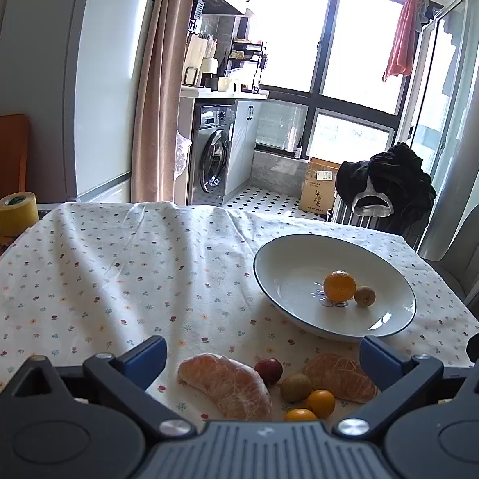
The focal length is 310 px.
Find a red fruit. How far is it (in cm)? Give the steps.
Position in the image: (269, 371)
Edge pixels: (262, 359), (278, 381)
Size in the image = sqrt((278 - 262)^2 + (381 - 359)^2) = 27 px
Real size ≈ 2.4 cm
Distance = focal length * real size / size in the image = 310 * 2.4 / 27 = 27.6 cm
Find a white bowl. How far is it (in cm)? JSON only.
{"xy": [391, 292], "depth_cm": 38.5}
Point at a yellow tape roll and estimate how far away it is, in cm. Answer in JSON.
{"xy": [17, 213], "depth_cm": 36.7}
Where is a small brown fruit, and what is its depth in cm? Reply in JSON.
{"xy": [364, 296], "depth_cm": 37.1}
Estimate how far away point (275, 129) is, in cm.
274.4
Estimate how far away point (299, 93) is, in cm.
248.8
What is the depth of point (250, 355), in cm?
28.8
